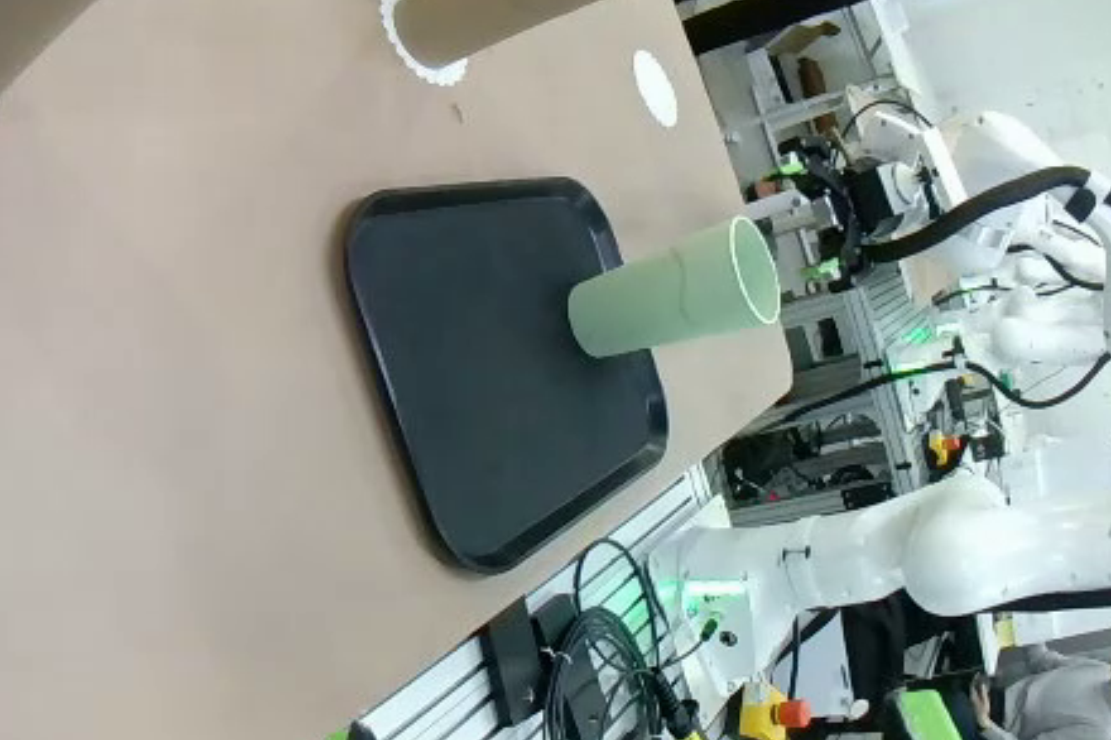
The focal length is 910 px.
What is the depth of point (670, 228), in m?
0.953
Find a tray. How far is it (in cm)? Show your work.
Location: (491, 362)
Edges: (454, 186), (564, 528)
Apparent size = √((564 − 454)² + (528 − 186)²) = 359 px
Physical size ≈ 26.6 cm
Distance from the camera = focal length × physical size ÷ apparent size = 910 × 26.6 ÷ 359 = 67.4 cm
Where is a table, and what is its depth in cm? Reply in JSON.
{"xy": [127, 425], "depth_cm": 40.9}
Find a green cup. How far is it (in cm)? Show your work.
Location: (677, 299)
Edges: (569, 308), (774, 266)
Apparent size = √((774 − 569)² + (308 − 266)²) = 209 px
Physical size ≈ 17.3 cm
Distance from the camera = focal length × physical size ÷ apparent size = 910 × 17.3 ÷ 209 = 75.3 cm
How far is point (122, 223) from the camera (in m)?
0.423
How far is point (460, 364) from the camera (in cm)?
62.5
